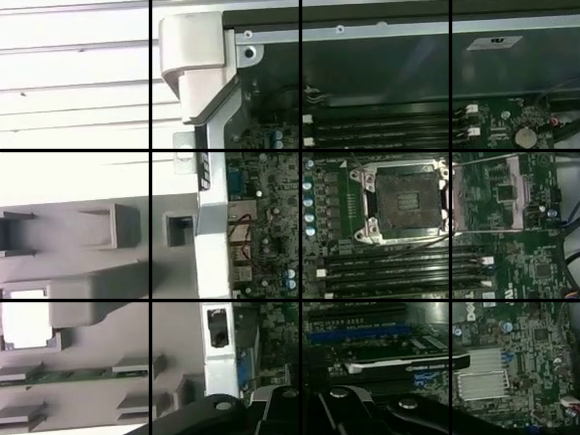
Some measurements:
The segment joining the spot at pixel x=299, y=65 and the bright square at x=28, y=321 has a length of 31.9 cm.
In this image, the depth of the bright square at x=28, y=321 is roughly 34.4 cm.
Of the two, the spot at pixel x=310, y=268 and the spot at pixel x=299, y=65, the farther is the spot at pixel x=310, y=268.
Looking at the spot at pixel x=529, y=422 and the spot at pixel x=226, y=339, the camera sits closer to the spot at pixel x=226, y=339.
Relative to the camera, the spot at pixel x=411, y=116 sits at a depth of 36.5 cm.
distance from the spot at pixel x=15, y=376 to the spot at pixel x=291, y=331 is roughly 24.2 cm
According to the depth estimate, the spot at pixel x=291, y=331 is 35.6 cm from the camera.
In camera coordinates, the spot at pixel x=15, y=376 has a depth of 33.4 cm.
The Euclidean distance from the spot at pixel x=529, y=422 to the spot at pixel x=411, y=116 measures 30.2 cm.
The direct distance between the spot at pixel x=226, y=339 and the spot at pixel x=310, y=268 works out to 16.1 cm.
